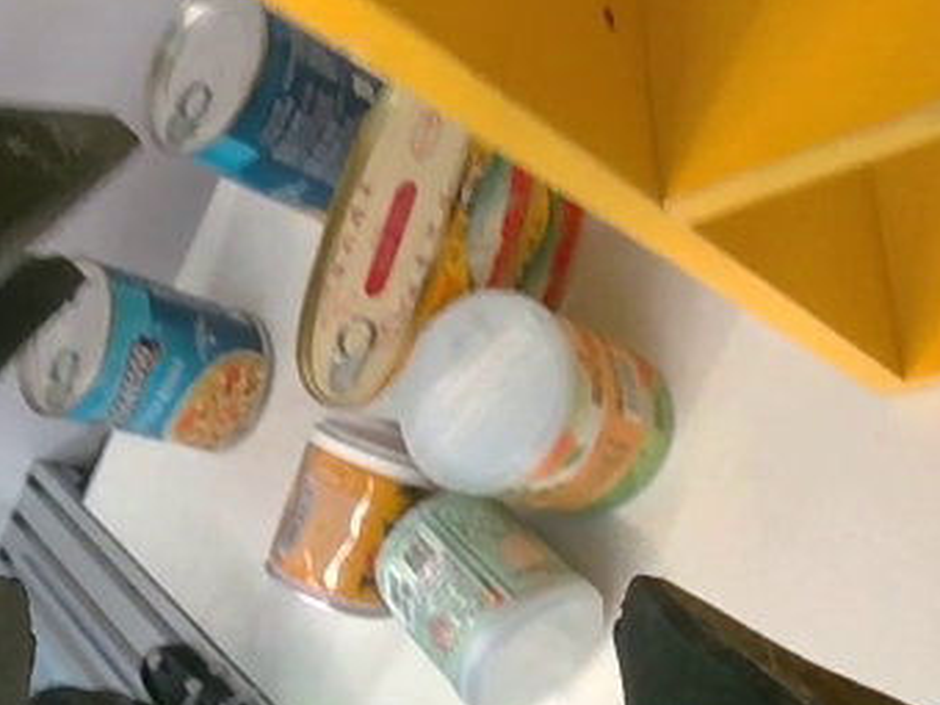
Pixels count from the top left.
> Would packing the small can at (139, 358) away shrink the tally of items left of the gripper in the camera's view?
yes
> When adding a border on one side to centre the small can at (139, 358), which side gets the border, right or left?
left
